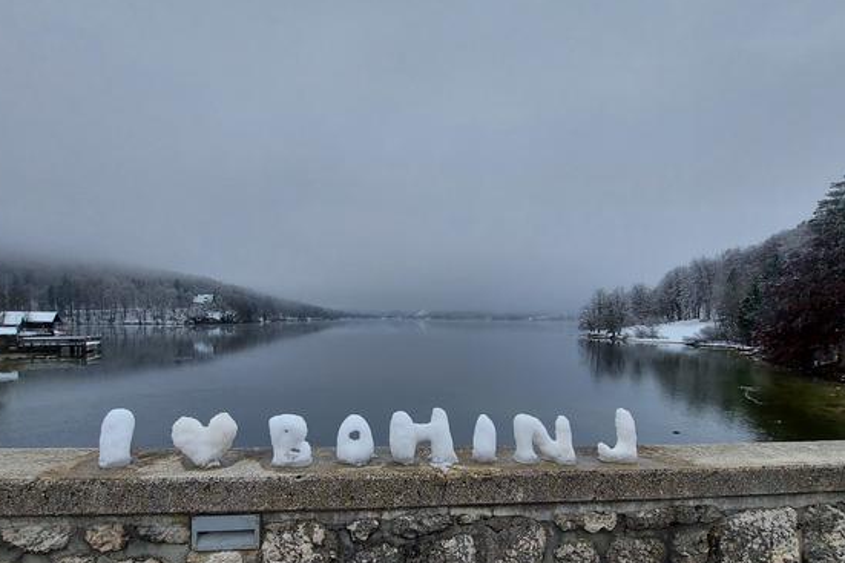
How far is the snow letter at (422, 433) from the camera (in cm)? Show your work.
Opposite edges: (389, 437), (452, 437)
Real size: about 28.8 cm
Size in the image = 452 - 389 = 63 px
Focal length: about 480 px
Distance from the camera = focal length * real size / size in the image = 480 * 28.8 / 63 = 219.4 cm
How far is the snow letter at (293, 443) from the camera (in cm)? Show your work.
Opposite edges: (290, 413), (290, 467)
Real size: about 23.6 cm
Size in the image = 467 - 413 = 54 px
Distance from the camera = focal length * real size / size in the image = 480 * 23.6 / 54 = 209.8 cm
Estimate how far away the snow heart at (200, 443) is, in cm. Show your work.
Opposite edges: (170, 435), (237, 435)
Real size: about 28.7 cm
Size in the image = 237 - 170 = 67 px
Distance from the camera = focal length * real size / size in the image = 480 * 28.7 / 67 = 205.6 cm
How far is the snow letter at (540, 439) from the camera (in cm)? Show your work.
Opposite edges: (514, 438), (572, 438)
Real size: about 27.8 cm
Size in the image = 572 - 514 = 58 px
Distance from the camera = focal length * real size / size in the image = 480 * 27.8 / 58 = 230.1 cm
